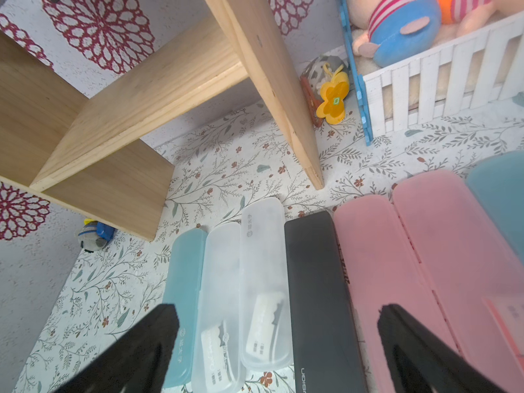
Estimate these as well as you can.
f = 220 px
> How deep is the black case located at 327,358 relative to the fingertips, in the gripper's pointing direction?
6.9cm.
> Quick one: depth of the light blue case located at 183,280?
37.8cm.
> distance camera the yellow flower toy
37.1cm.
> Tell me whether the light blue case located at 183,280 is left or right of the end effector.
Left.
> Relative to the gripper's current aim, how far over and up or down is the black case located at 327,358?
Right 5.0cm and down 15.4cm.
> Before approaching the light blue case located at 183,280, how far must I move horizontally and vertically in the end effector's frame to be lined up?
Left 16.5cm and down 20.7cm.
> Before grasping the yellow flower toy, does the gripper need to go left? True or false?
False.
